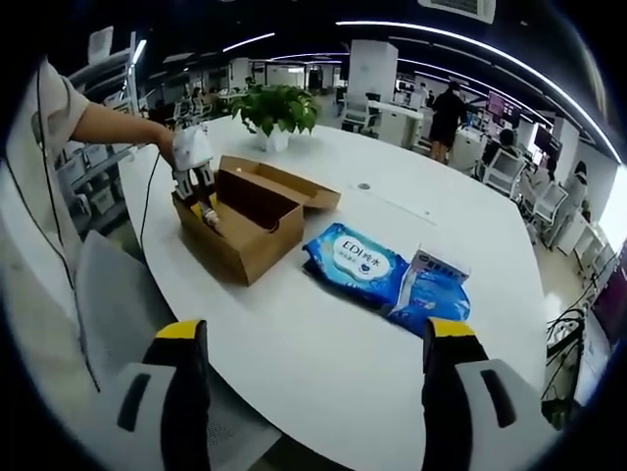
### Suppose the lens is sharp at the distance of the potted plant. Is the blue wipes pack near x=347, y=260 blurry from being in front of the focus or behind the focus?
In front of the focus.

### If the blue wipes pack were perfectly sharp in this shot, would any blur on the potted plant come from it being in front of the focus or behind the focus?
Behind the focus.

